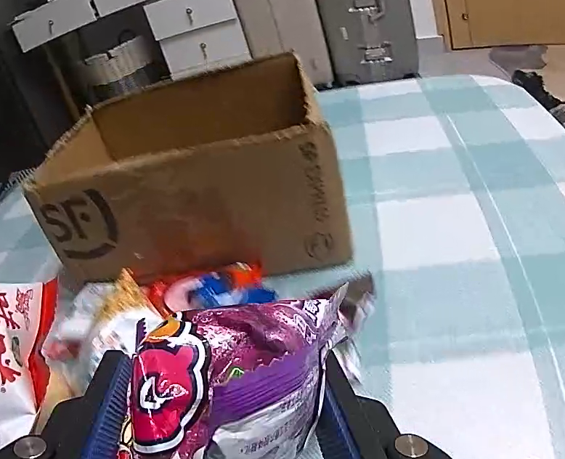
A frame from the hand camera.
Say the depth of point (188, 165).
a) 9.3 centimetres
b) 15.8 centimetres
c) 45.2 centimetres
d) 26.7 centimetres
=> d) 26.7 centimetres
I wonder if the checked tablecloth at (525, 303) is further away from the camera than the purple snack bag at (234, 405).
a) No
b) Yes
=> b) Yes
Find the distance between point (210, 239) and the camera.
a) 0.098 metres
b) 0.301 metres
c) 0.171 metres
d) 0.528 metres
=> b) 0.301 metres
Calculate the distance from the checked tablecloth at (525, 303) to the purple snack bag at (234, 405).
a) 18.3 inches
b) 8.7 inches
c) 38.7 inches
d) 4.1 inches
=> b) 8.7 inches
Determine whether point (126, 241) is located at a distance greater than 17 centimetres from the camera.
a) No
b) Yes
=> b) Yes
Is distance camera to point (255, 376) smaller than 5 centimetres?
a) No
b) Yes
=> a) No
